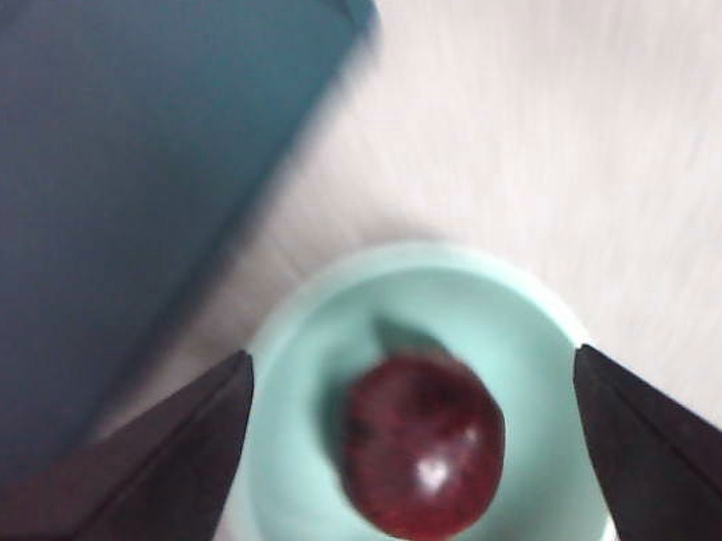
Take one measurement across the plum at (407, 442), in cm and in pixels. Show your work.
True size ≈ 5.2 cm
Edges: (345, 438), (504, 450)
Size in pixels = √((504 - 345)² + (450 - 438)²) = 159 px
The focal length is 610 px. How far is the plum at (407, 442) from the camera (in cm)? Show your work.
Depth = focal length × true size / size in pixels = 610 × 5.2 / 159 = 19.9 cm
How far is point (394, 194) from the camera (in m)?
0.264
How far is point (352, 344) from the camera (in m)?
0.240
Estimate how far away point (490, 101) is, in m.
0.276
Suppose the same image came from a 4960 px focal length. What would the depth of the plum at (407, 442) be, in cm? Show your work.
Depth = focal length × true size / size in pixels = 4960 × 5.2 / 159 = 162.2 cm
